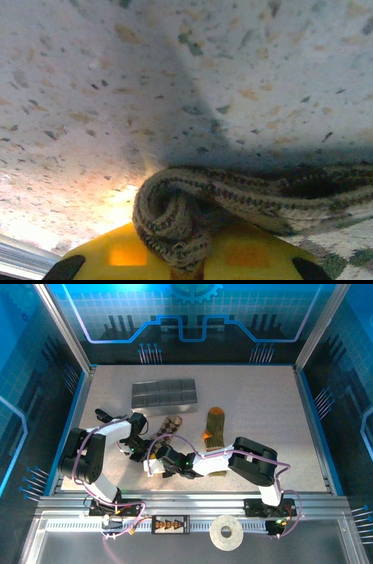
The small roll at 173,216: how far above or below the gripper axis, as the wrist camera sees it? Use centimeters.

up by 2.3

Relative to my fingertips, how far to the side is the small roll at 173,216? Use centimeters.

left by 0.3

